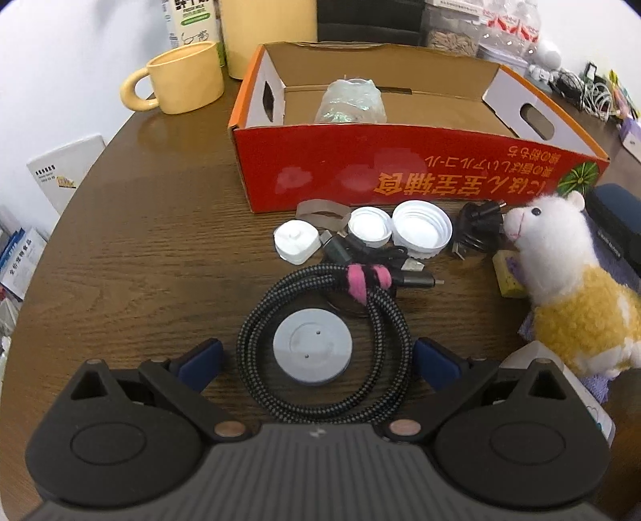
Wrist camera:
The depth of pixel 379,328 minus the depth of pixel 185,427 comes out to 9.5 centimetres.
Pixel 442,300 is at a depth of 17.0 centimetres.
Ranking pixel 529,393 and pixel 89,293 by depth, the farther comes out as pixel 89,293.
In camera coordinates, pixel 278,241 has a depth of 18.4 centimetres.
